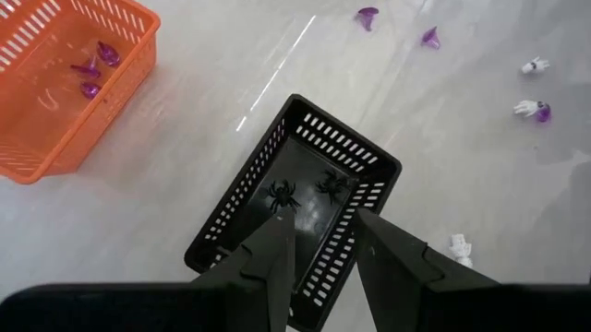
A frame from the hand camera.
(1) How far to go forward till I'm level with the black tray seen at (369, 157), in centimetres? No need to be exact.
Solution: 15 cm
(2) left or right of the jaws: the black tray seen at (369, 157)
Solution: right
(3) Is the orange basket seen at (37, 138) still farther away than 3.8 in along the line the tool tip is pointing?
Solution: yes
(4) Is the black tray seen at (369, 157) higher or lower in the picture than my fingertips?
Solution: higher
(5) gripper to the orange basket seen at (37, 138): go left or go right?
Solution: left
